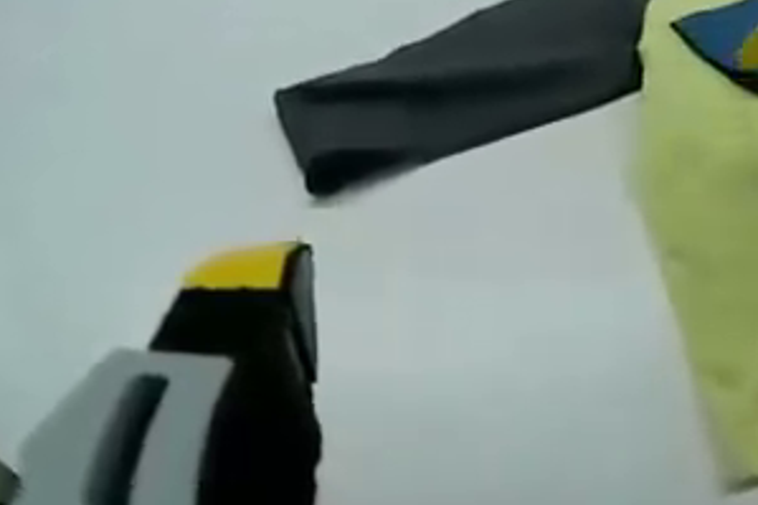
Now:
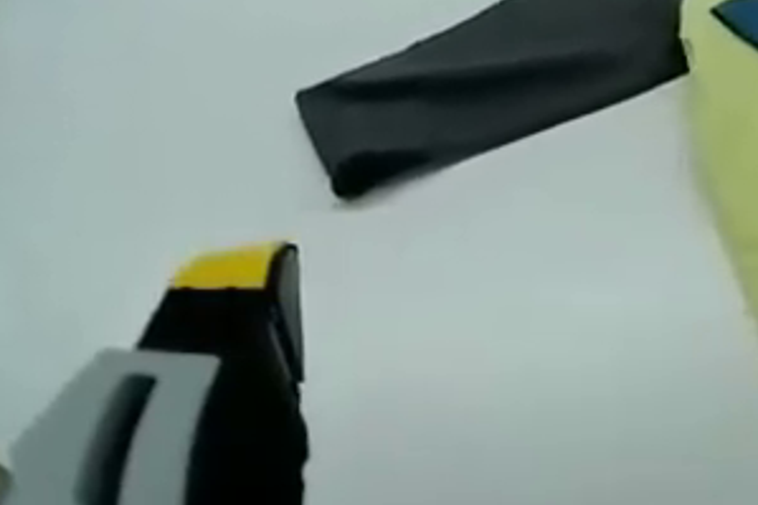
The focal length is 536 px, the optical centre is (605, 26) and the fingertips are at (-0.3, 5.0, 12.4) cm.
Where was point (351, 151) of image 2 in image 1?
[325, 150]
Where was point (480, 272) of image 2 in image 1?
[441, 270]
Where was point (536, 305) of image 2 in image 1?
[489, 305]
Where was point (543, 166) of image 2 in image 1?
[506, 170]
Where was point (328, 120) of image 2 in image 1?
[305, 119]
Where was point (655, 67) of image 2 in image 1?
[616, 79]
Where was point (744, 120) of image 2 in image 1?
[690, 135]
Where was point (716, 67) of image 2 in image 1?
[668, 81]
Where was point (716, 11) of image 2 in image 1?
[675, 26]
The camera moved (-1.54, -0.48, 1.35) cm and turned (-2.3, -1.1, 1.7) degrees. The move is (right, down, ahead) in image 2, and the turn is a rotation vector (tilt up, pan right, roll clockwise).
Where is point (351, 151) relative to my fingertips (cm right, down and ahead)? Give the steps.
Match in image 1: (325, 150)
Lens distortion: too large to triangulate
Depth ≈ 26.7 cm
Right of the camera ≈ -14.0 cm
Down from the camera ≈ 6.9 cm
From the fingertips = (right, down, depth) - fingertips = (-14.0, 6.9, 26.7) - (-0.3, 5.0, 12.4) = (-13.7, 1.9, 14.3) cm
Would closing now pinch that exact spot? no
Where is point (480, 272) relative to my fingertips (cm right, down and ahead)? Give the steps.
Match in image 1: (441, 270)
Lens distortion: too large to triangulate
Depth ≈ 22.4 cm
Right of the camera ≈ -5.8 cm
Down from the camera ≈ 11.3 cm
From the fingertips = (right, down, depth) - fingertips = (-5.8, 11.3, 22.4) - (-0.3, 5.0, 12.4) = (-5.5, 6.3, 10.0) cm
Would closing now pinch that exact spot? no
